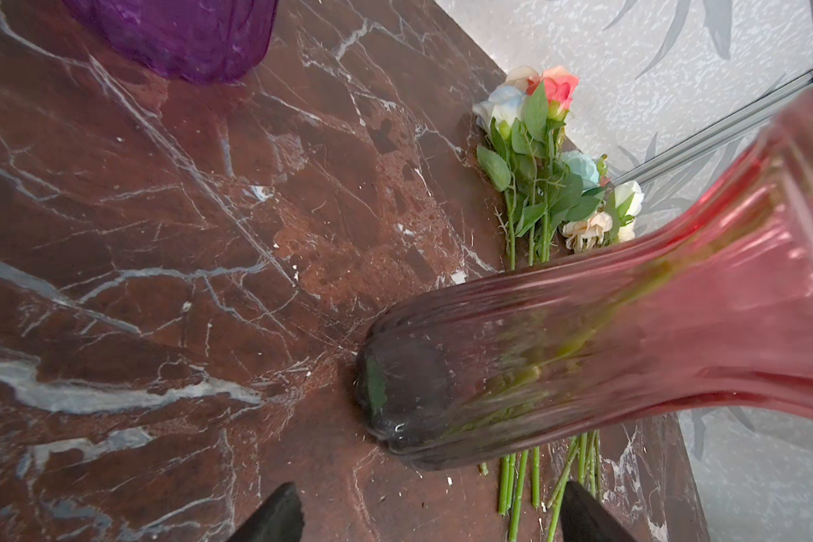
tool tip to the purple vase at 201,41, distance please
~23.3 cm

Needed: the hand-frame displacement taking the fingertips to the red vase at 761,305.
Right 8.5 cm / up 4.9 cm / forward 1.6 cm

